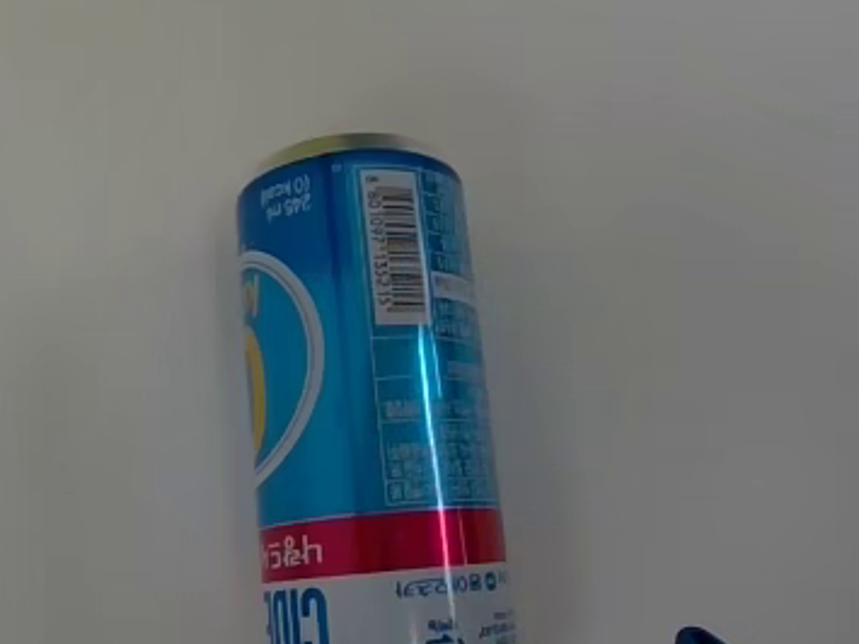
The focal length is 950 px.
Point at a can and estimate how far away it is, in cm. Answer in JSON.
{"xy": [390, 623], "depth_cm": 18.0}
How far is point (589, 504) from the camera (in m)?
0.229
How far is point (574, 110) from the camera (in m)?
0.252
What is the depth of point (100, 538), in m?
0.230
